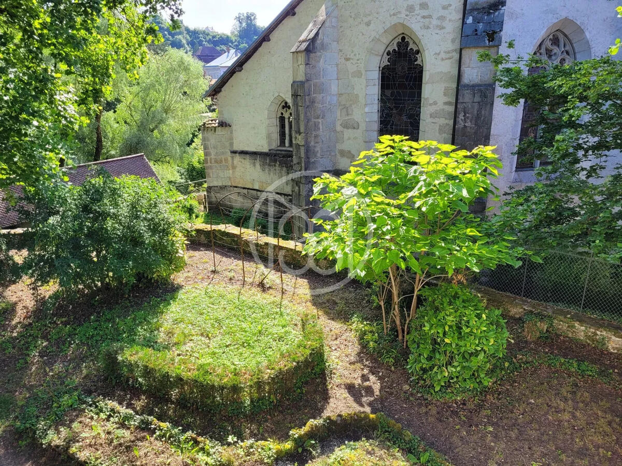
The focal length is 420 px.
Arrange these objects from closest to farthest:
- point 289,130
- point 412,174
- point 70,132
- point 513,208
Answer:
point 412,174 < point 513,208 < point 70,132 < point 289,130

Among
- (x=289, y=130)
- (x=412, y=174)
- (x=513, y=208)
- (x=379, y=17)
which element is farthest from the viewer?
(x=289, y=130)

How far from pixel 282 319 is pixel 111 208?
12.3 feet

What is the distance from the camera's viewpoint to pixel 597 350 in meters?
6.06

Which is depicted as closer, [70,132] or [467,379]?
[467,379]

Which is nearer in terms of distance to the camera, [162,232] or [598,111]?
[598,111]

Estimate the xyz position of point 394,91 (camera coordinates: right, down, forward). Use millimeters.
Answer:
(1941, -3308, 9695)

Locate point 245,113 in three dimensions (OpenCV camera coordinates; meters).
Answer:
(-2.36, -4.35, 15.05)

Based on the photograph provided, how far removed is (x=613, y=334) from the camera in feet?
19.5

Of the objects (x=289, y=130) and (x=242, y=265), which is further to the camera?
(x=289, y=130)

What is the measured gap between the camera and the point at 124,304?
26.6 feet

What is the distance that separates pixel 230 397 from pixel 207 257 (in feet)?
18.8

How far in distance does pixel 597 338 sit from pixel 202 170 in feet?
79.1

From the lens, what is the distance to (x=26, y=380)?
6242 mm

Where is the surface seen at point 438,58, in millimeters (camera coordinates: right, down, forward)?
(2619, -3575, 8516)

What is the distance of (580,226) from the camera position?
5.18 m

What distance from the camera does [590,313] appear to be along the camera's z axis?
6.46 meters

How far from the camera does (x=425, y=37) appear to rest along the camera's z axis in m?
8.56

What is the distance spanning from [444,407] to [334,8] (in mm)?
8648

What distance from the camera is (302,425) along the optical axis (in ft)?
17.2

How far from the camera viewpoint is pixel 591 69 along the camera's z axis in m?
5.33

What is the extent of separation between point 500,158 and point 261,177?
8679 millimetres

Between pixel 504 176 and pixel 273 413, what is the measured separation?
21.6ft
